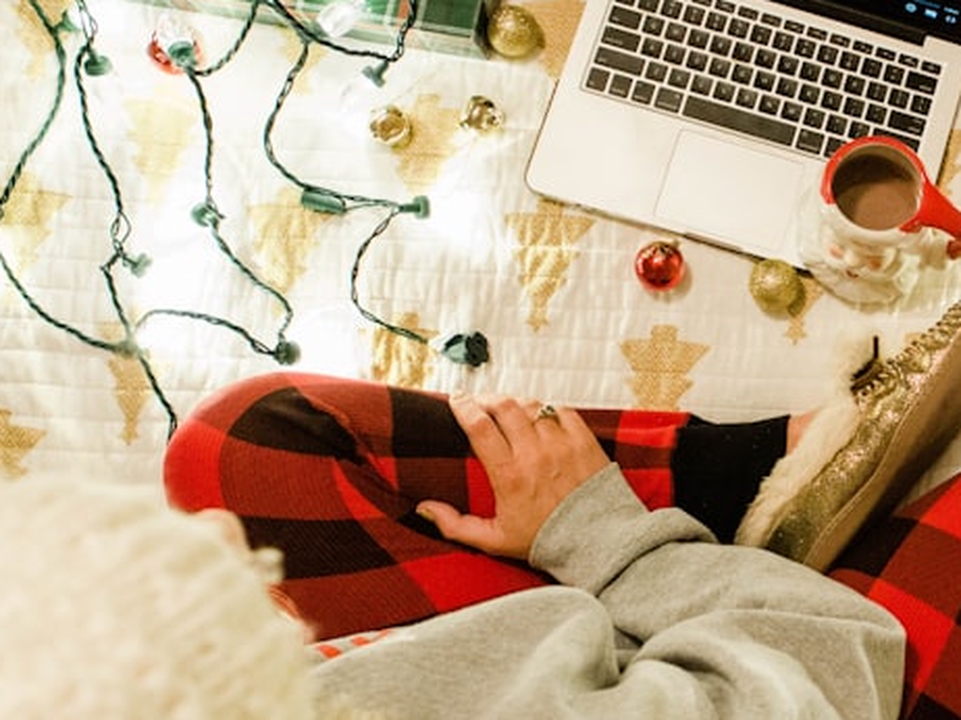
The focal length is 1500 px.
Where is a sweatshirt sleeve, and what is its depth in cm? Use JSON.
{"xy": [735, 673], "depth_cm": 87.2}
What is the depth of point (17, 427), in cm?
112.4
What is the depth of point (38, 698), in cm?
52.0
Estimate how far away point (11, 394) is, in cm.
112.9
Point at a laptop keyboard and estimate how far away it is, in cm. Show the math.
Pixel: (756, 69)
Edge pixels: (602, 32), (930, 107)
Span in the image = √((930 − 602)² + (107 − 32)²) = 336 px
Actual span ≈ 25.8 cm
Distance from the camera = focal length × actual span / span in the image = 1500 × 25.8 / 336 = 115.2 cm
